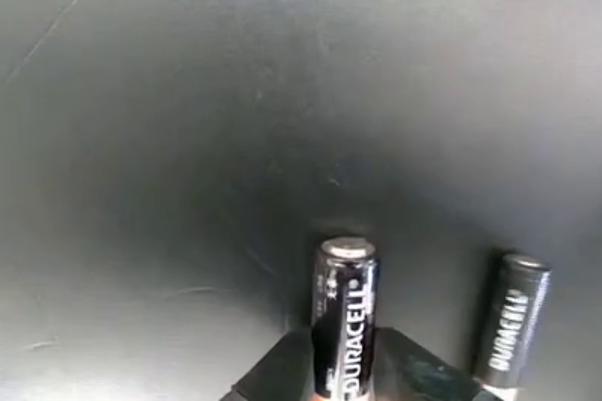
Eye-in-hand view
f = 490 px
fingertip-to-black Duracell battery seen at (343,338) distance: 11 mm
